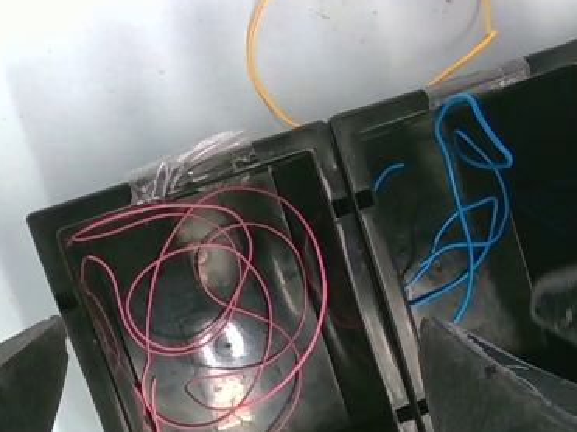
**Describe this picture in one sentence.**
Two black bins sit side by side on a pale surface, one with a tangled red cable inside and the other with a blue cable, while a yellow cable lies behind them and dark gripper fingers show at the lower edges.

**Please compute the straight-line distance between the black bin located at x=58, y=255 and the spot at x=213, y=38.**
0.147 m.

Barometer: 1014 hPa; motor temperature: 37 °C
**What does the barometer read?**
The barometer reads 1014 hPa.

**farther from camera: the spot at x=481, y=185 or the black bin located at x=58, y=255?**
The spot at x=481, y=185.

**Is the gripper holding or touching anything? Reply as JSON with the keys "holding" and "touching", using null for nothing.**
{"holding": null, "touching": null}

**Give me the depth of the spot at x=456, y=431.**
0.124 m.

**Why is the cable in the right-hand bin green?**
The cable in the right-hand bin is blue, not green.

